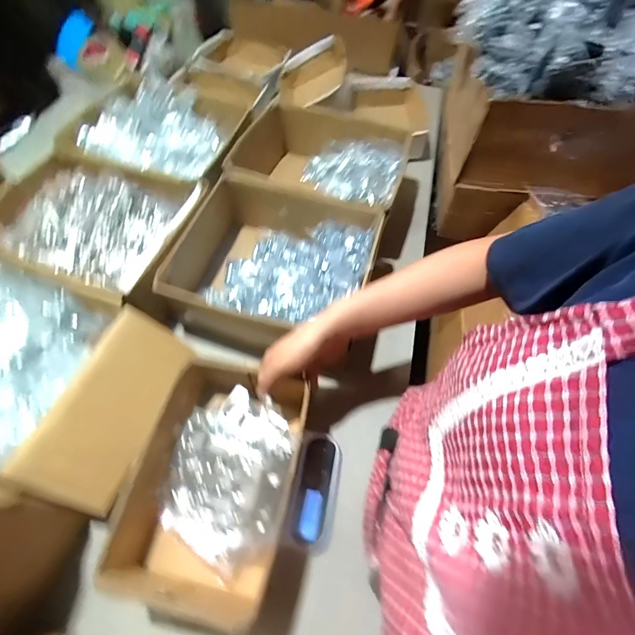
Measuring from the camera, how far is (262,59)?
1.057 meters

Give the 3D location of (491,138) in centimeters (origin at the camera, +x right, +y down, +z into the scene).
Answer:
(31.7, -32.7, 63.7)

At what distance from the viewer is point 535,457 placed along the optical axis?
188 millimetres

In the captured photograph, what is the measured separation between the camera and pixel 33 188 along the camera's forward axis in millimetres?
625

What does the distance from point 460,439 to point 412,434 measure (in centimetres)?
9.8

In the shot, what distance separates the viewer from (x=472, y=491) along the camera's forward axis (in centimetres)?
23.1

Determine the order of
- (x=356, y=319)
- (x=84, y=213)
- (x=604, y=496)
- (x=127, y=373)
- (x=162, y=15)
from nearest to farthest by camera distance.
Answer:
(x=604, y=496), (x=356, y=319), (x=127, y=373), (x=84, y=213), (x=162, y=15)

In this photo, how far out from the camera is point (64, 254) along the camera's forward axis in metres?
0.597

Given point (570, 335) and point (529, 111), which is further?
point (529, 111)

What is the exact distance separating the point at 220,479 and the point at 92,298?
0.315 metres

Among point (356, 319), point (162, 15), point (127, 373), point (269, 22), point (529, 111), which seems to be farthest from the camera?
point (269, 22)

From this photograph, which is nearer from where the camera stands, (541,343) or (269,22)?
(541,343)

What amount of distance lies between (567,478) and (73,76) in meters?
1.257

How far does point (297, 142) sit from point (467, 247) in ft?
1.955

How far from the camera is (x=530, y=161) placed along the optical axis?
2.209 feet

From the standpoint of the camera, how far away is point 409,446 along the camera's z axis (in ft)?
1.096

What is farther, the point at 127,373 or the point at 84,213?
the point at 84,213

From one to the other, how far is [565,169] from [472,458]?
0.687 metres

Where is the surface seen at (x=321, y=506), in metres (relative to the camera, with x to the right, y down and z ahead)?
(0.005, 0.256, 0.474)

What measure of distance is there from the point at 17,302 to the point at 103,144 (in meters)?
0.388

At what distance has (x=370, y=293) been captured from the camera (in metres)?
0.417

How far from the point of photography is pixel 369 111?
97.4 cm

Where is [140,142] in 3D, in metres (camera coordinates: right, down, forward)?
(-0.368, -0.364, 0.726)
